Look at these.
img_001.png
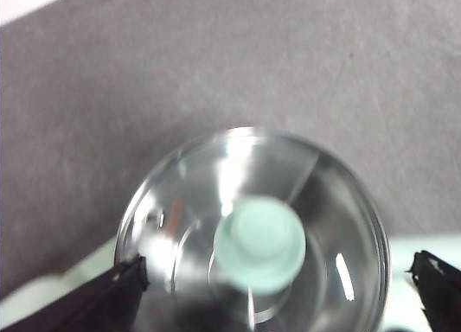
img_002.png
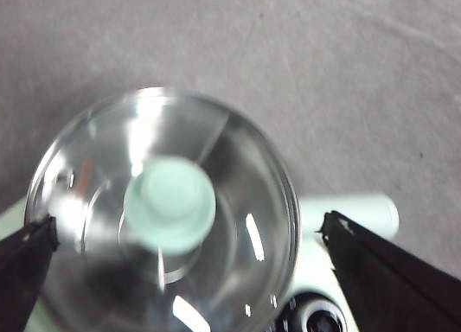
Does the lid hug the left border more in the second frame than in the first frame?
Yes.
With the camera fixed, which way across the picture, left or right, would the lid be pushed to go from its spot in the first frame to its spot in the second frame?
Left.
